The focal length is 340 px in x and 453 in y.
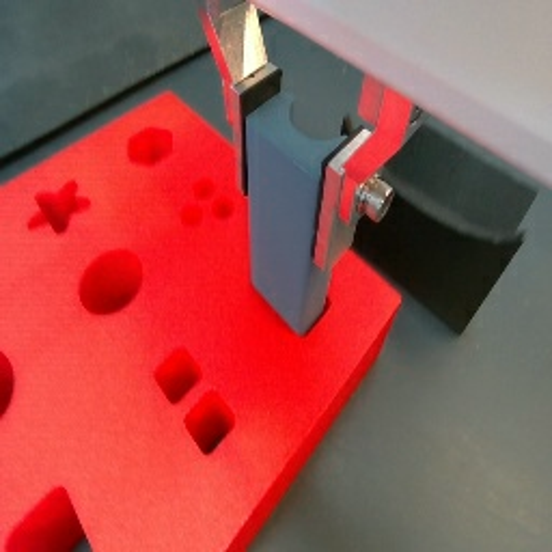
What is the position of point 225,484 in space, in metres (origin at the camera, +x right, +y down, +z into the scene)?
(-0.019, 0.065, 0.141)

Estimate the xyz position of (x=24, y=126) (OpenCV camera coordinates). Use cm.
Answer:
(-23.2, -10.8, 31.6)

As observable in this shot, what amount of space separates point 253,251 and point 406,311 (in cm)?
13.6

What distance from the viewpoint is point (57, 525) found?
0.15 m

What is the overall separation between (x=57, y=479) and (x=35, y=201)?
144mm

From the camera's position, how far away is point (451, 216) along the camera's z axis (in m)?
0.28

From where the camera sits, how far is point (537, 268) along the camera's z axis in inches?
10.41

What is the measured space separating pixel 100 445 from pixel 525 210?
12.16 inches

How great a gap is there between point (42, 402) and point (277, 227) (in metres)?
0.12

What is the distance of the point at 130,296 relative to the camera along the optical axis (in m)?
0.22

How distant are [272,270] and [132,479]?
0.298 feet

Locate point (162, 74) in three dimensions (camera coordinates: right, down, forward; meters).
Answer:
(-0.124, -0.179, 0.391)

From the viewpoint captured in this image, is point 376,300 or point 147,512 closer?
point 147,512

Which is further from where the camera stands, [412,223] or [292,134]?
[412,223]

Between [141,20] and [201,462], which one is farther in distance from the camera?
[141,20]

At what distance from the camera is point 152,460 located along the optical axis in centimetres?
14.5

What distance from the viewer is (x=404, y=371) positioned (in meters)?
0.22

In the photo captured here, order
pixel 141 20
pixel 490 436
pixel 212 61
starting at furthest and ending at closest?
pixel 212 61 > pixel 141 20 > pixel 490 436

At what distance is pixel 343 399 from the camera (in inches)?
7.50

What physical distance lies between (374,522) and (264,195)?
0.466 feet

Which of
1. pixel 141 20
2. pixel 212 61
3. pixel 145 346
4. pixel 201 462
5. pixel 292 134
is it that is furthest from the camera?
pixel 212 61

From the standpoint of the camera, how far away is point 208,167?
9.38 inches

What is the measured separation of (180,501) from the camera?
0.14m
